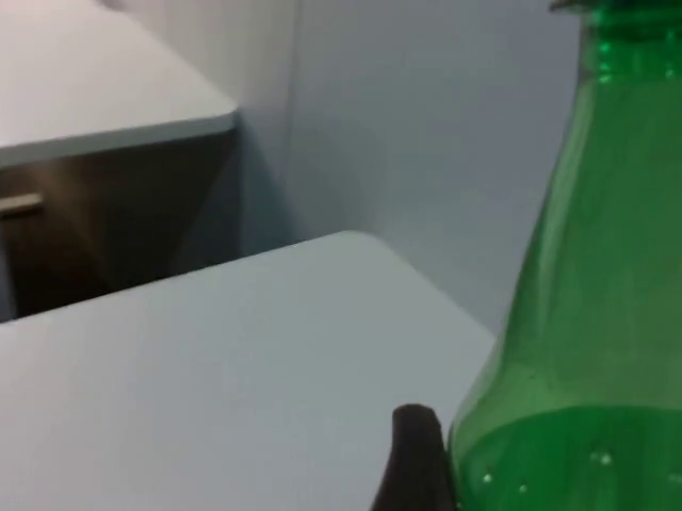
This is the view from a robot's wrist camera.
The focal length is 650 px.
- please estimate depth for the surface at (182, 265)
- Looking through the camera, the surface at (182, 265) is about 1.18 m away.
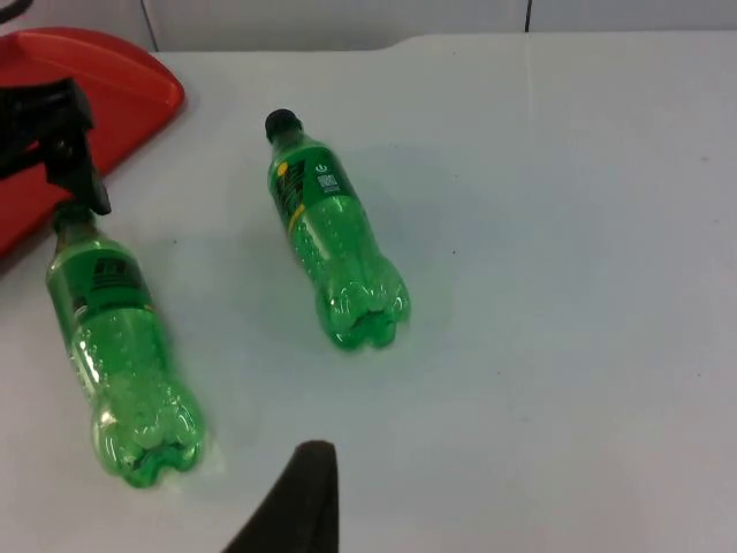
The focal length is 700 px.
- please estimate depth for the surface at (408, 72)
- Looking through the camera, the surface at (408, 72) is about 0.68 m away.
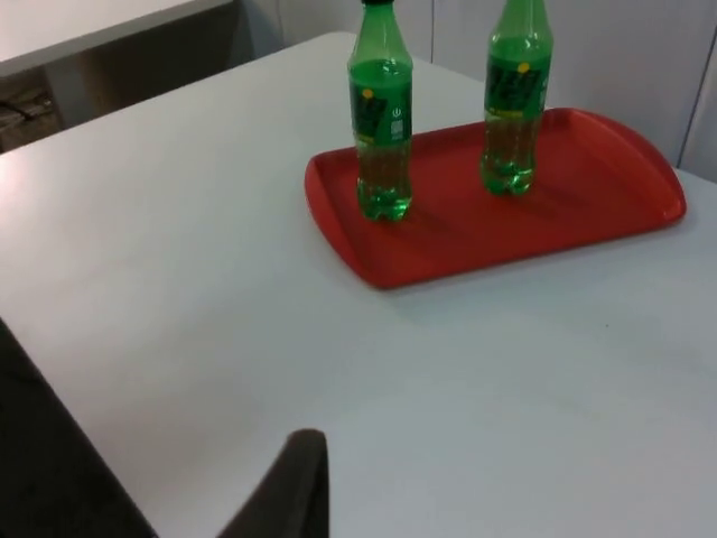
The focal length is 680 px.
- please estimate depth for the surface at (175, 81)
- Looking through the camera, the surface at (175, 81) is about 1.70 m away.
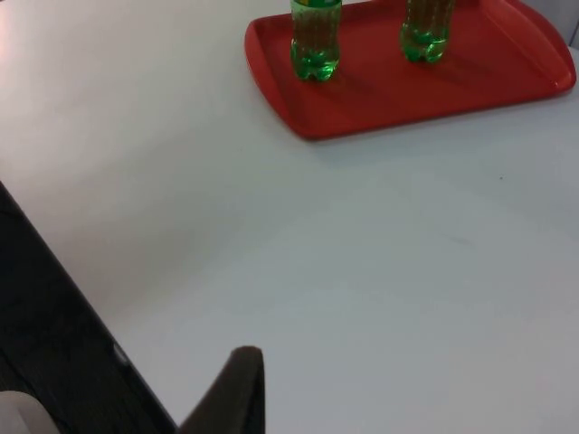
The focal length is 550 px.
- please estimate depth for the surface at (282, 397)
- Looking through the camera, the surface at (282, 397) is about 0.41 m away.
